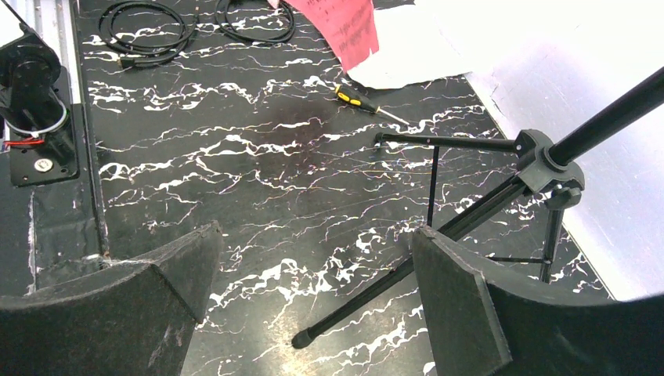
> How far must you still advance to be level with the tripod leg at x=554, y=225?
4.4in
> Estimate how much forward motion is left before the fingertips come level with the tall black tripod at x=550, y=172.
4.1in
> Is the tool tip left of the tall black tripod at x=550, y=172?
yes
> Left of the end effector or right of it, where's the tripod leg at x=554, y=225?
right
